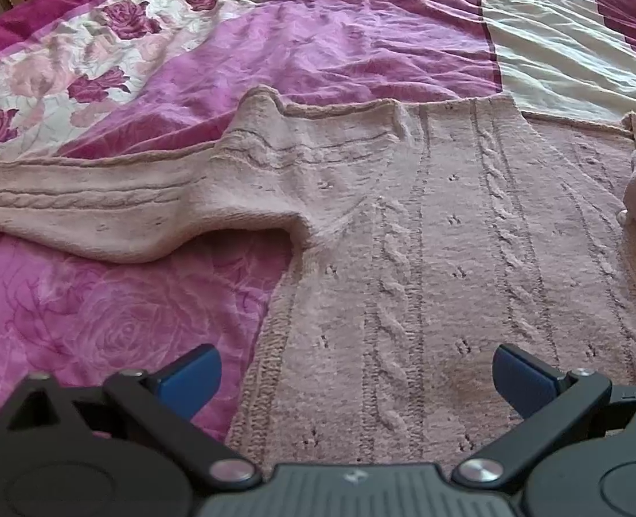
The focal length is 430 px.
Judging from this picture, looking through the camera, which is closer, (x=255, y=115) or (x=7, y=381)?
(x=7, y=381)

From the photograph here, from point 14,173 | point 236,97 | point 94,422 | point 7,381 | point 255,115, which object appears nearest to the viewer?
point 94,422

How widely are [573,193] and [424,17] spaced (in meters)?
0.49

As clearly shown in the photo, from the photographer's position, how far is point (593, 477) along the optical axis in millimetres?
50

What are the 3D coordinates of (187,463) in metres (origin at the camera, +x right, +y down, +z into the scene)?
(-0.023, 0.034, 0.064)

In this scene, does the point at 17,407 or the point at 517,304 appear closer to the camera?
the point at 17,407

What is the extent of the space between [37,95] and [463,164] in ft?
1.72

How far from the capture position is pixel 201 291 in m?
0.24

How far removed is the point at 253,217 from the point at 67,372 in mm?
145

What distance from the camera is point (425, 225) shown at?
275 millimetres

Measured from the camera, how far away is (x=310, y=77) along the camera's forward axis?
16.85 inches

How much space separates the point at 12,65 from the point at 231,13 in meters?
0.40

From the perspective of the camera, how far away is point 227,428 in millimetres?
184

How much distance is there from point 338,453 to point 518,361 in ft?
0.31

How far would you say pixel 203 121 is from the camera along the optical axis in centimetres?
36.6

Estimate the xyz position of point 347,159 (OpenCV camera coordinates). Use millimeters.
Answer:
(23, -80, 337)

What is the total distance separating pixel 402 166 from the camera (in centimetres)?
32.6

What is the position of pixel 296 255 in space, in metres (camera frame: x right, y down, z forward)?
(-0.013, -0.002, 0.251)

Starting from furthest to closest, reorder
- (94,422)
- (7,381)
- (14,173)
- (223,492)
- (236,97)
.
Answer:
(236,97) → (14,173) → (7,381) → (94,422) → (223,492)

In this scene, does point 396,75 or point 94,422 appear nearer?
point 94,422

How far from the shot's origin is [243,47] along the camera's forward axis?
0.54m

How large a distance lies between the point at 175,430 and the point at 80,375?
0.18 m

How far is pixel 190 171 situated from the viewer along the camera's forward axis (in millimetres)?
331
